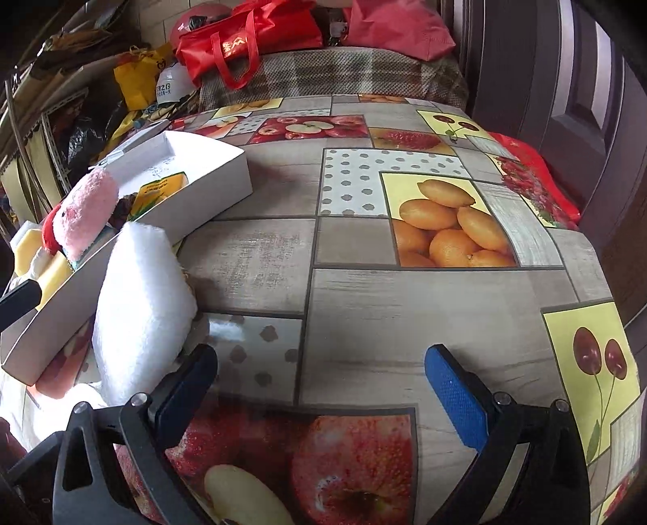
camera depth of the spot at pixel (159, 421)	5.4 centimetres
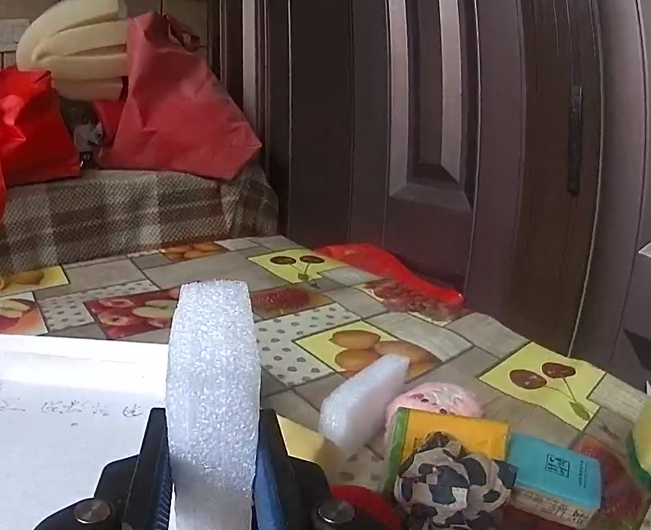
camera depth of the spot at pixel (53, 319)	46.1 centimetres
